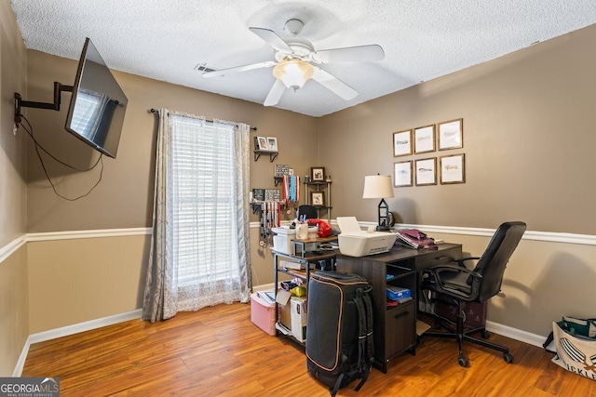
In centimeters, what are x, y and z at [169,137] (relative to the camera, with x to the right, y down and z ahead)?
(-136, -65, 305)

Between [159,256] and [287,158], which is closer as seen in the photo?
[159,256]

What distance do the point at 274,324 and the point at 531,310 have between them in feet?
7.02

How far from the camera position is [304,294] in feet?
7.68

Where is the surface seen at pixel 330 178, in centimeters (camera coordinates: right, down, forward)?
(47, -30, 422)

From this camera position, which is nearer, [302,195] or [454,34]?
[454,34]

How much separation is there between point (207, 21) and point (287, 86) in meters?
0.71

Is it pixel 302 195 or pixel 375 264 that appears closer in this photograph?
pixel 375 264

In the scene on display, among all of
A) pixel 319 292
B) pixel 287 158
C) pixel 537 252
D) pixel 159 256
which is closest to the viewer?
pixel 319 292

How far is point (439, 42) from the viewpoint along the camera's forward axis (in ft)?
7.68

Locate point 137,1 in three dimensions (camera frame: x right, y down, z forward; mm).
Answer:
(-1022, -1257, 1839)

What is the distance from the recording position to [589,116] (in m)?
2.13

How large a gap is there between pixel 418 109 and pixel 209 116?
7.75 ft

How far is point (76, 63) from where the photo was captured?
2.64 metres

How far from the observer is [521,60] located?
244 centimetres

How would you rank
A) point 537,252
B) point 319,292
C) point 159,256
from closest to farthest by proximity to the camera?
1. point 319,292
2. point 537,252
3. point 159,256

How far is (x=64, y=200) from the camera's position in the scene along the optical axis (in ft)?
8.42

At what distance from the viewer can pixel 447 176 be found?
2.90m

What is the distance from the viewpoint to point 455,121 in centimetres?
284

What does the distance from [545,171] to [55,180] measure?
4101 millimetres

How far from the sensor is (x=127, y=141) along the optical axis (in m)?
2.88

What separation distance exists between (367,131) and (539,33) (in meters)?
1.81

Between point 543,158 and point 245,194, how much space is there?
2.88 m
